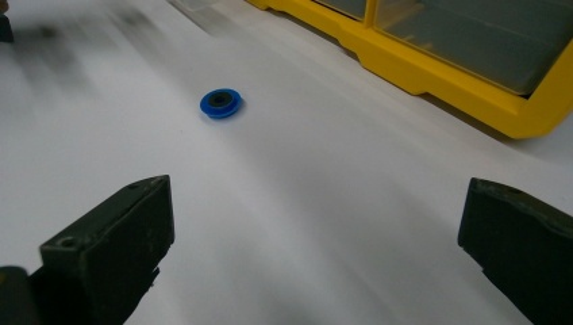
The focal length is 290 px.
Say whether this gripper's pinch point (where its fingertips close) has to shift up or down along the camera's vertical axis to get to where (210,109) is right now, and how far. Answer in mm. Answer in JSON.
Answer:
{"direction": "up", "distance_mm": 44}

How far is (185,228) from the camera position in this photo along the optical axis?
6.16 inches

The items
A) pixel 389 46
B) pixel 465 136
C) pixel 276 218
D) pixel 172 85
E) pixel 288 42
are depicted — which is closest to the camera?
pixel 276 218

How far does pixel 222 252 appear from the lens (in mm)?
147

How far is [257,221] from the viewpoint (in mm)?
156

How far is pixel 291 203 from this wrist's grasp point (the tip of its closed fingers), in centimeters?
5.2

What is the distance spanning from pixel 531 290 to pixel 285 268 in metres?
0.094

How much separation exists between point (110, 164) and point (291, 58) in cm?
16.1

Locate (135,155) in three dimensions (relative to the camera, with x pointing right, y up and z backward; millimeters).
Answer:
(-99, 5, -193)

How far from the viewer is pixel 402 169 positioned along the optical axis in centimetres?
17.1

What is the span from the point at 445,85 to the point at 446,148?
41mm

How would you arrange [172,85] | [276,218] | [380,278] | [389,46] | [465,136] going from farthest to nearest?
[172,85] > [389,46] > [465,136] > [276,218] > [380,278]

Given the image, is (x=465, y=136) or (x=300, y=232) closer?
(x=300, y=232)

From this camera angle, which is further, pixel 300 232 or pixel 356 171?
pixel 356 171

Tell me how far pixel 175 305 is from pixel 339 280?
7.6 centimetres

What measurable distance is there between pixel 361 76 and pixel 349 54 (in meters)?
0.032

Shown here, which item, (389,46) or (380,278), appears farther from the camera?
(389,46)

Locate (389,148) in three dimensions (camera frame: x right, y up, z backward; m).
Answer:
(0.064, 0.009, -0.181)

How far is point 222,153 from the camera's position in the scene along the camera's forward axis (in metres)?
0.188

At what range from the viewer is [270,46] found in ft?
0.871

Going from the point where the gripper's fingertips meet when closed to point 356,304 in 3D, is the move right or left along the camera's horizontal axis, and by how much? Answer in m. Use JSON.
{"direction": "right", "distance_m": 0.022}

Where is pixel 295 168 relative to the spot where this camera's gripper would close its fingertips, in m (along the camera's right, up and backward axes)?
(-0.003, 0.003, -0.064)

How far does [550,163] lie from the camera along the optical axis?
16.7cm

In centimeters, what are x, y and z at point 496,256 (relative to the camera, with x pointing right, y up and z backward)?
(5.6, -2.5, -7.7)

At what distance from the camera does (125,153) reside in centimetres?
19.5

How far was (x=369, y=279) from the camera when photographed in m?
0.134

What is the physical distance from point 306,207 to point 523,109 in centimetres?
13.0
